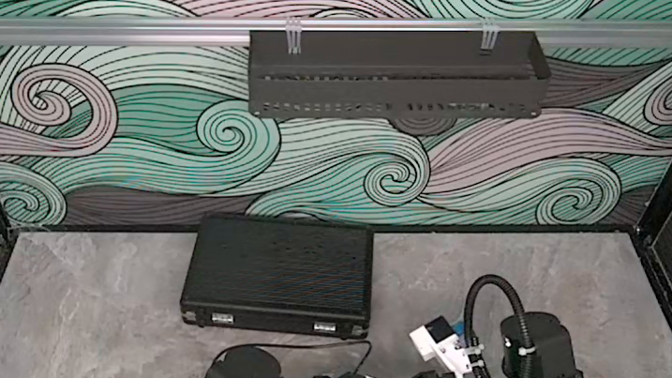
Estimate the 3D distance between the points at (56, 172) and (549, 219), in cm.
90.0
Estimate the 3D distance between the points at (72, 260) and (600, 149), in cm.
93.5
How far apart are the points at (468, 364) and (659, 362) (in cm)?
47.7
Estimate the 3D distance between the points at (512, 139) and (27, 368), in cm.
86.6
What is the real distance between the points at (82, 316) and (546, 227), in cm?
85.8
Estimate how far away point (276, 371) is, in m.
0.652
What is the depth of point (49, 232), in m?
1.259
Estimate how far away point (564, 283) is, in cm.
116.2
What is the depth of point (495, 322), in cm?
110.7
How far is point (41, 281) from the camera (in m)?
1.165
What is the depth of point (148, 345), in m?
1.083
